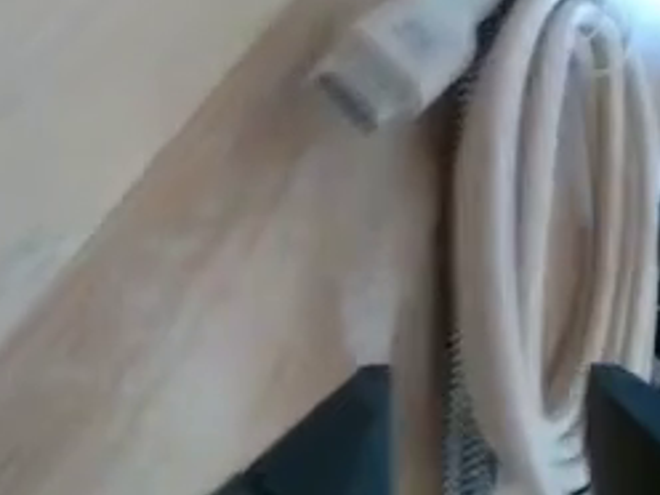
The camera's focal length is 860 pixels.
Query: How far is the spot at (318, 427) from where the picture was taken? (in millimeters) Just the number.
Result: 86
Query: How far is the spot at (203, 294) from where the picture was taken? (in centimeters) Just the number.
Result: 15.9
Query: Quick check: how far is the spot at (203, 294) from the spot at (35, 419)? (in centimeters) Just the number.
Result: 3.7
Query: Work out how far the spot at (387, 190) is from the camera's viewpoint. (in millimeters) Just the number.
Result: 203
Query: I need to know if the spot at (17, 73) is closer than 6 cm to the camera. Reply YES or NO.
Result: NO
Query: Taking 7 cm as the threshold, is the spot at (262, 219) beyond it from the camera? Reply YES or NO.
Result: YES
